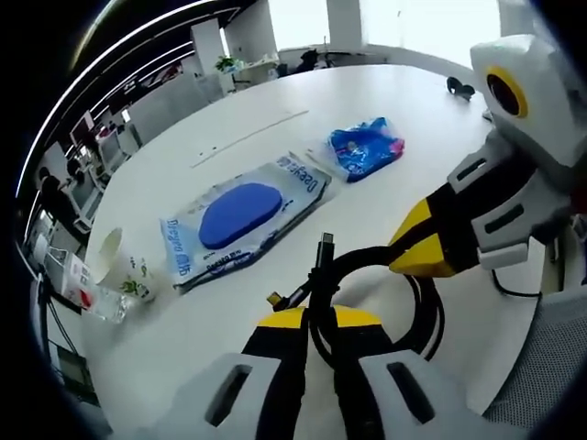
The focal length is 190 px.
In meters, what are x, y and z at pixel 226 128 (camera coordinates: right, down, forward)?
(-0.222, -0.250, 0.419)

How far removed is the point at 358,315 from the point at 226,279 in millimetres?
145

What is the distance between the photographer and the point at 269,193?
0.229 meters

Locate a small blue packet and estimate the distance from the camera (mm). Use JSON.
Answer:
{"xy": [367, 146], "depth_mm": 269}

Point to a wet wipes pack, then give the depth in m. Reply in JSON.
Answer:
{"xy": [243, 206], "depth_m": 0.221}

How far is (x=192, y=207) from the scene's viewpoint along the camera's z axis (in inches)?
9.11

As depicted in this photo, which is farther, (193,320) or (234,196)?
(234,196)

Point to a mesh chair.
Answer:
[550,367]

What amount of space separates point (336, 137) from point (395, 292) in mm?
203

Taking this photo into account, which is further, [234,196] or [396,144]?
[396,144]

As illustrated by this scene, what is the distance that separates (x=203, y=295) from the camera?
6.75 inches

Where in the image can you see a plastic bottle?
[81, 291]

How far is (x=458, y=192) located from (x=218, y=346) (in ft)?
0.755

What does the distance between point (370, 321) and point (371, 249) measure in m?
0.073

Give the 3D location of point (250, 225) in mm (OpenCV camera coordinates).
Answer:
(-68, 0, 207)

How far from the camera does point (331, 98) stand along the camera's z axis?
1.510 ft

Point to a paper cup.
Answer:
(123, 272)

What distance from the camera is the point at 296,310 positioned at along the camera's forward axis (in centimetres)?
10.1

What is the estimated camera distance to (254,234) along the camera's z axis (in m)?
0.205

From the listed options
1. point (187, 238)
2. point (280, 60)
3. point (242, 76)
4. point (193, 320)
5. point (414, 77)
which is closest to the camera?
point (193, 320)

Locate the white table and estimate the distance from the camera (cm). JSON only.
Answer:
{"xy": [229, 302], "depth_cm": 16.6}

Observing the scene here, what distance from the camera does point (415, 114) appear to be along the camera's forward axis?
37.4 centimetres

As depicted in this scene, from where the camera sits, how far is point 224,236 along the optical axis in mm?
198
